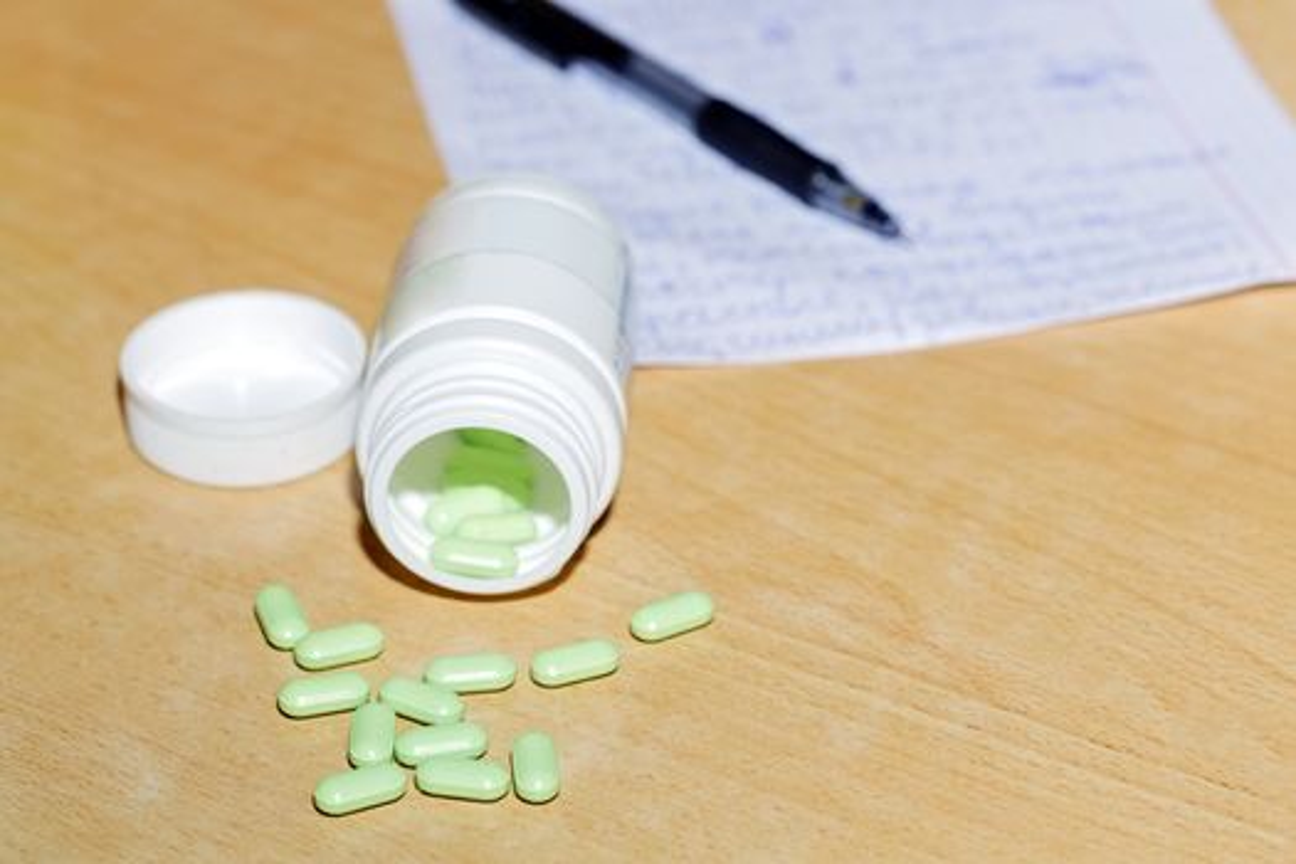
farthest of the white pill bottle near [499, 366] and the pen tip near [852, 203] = The pen tip
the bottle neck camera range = 0.528 m
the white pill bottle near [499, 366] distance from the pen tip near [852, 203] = 0.142 m
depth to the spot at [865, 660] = 0.548 m
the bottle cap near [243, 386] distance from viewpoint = 0.601 m
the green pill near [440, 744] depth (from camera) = 0.526 m
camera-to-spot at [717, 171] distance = 0.672 m
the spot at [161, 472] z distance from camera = 0.582 m
